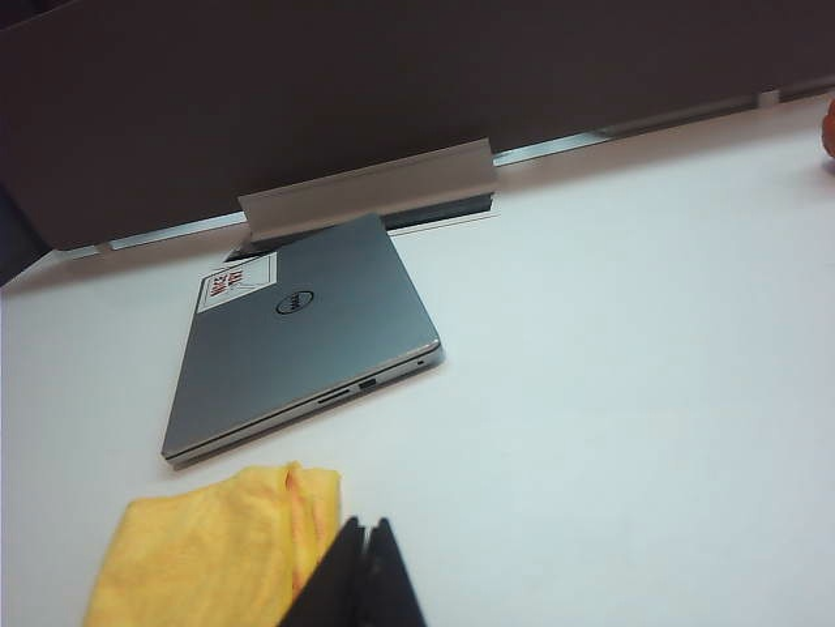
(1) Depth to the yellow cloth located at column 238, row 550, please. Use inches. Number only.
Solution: 14
